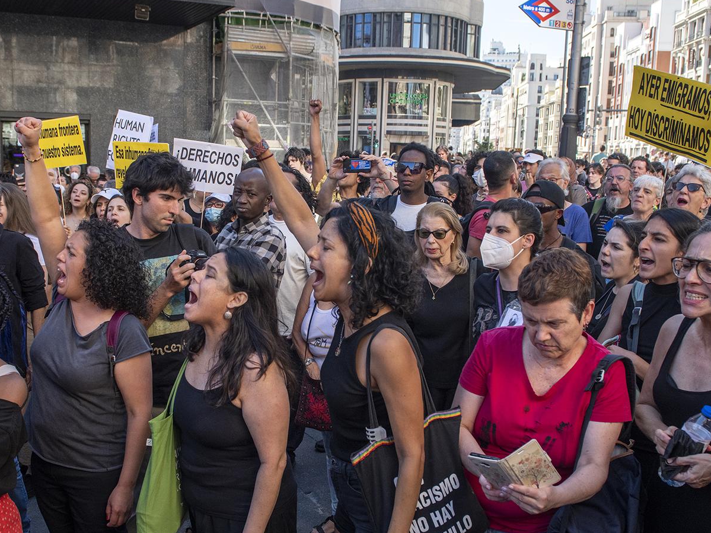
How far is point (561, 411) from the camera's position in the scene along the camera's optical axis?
294cm

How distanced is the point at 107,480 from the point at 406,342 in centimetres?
147

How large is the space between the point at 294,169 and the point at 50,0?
1154 centimetres

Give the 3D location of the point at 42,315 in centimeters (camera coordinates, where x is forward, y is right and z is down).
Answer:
(548, -230, 36)

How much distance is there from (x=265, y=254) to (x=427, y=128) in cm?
5662

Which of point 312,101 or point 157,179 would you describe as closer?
point 157,179

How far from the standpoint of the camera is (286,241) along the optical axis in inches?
197

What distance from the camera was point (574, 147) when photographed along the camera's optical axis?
51.8ft

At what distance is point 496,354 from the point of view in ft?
10.3

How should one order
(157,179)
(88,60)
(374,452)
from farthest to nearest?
1. (88,60)
2. (157,179)
3. (374,452)

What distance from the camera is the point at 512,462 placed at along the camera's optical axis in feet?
9.09

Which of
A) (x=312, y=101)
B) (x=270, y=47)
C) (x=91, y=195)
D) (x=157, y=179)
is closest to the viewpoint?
(x=157, y=179)

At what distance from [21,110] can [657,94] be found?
13.3 m

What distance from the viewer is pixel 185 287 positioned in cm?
378

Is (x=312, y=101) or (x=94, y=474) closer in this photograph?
(x=94, y=474)

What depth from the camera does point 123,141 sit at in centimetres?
811

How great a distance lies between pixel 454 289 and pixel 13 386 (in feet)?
8.17

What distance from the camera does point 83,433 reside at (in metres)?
3.20

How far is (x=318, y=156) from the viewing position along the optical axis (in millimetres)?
7079

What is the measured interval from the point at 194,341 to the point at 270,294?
0.37 meters

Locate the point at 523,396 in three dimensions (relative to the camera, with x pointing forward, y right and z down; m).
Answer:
(3.01, 0.64, 0.50)

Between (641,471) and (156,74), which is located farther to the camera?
(156,74)

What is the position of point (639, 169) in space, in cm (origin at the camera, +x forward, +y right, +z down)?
(1281, 450, -154)
